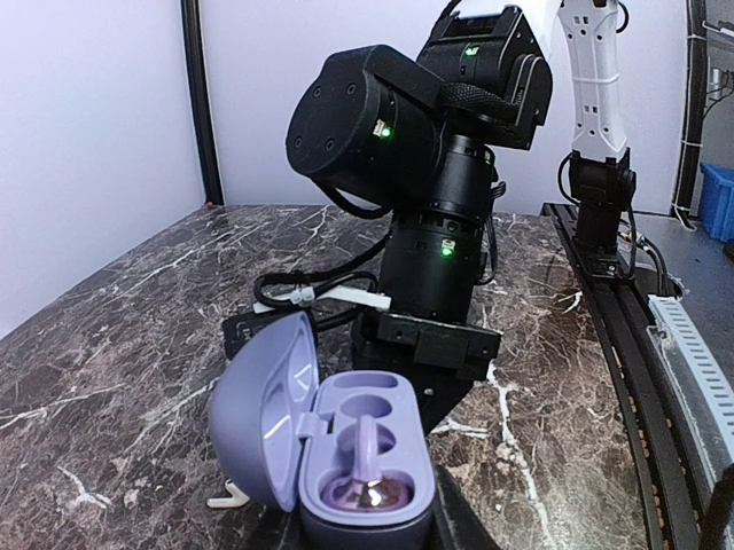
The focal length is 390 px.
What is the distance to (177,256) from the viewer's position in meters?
0.578

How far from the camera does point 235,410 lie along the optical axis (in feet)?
0.215

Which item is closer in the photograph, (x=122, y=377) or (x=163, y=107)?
(x=122, y=377)

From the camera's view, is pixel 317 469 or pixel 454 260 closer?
pixel 317 469

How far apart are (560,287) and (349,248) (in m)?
0.288

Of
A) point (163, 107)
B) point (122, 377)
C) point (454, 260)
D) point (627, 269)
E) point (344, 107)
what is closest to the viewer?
point (344, 107)

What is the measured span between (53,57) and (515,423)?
76.5 cm

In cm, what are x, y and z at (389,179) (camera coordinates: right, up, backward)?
(1.4, 4.4, -17.3)

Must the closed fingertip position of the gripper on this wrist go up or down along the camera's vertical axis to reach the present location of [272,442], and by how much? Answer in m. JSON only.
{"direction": "up", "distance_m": 0.022}

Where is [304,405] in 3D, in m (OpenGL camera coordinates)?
(-0.013, -0.032, -0.094)

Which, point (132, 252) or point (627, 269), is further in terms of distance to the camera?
point (132, 252)

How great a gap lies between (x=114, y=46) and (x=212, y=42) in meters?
0.244

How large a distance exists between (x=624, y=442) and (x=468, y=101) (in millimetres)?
251

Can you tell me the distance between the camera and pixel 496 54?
0.182 m

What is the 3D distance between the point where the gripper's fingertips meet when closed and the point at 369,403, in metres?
0.022

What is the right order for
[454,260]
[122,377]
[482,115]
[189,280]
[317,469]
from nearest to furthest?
[317,469]
[482,115]
[454,260]
[122,377]
[189,280]

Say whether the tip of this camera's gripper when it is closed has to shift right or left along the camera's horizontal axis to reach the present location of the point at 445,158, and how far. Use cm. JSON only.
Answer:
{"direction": "right", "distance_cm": 4.4}

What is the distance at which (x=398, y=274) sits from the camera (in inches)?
8.26

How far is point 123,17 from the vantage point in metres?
0.531

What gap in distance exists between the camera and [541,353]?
1.051 ft

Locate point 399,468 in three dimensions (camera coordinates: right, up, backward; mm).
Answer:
(8, -38, -72)

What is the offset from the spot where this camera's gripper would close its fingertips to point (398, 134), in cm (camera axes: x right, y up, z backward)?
(1.5, 11.5, -6.9)

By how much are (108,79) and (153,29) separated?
169 mm

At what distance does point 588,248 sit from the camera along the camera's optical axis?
469 mm

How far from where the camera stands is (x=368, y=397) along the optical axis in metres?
0.101

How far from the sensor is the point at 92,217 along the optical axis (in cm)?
56.1

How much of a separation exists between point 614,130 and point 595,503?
387mm
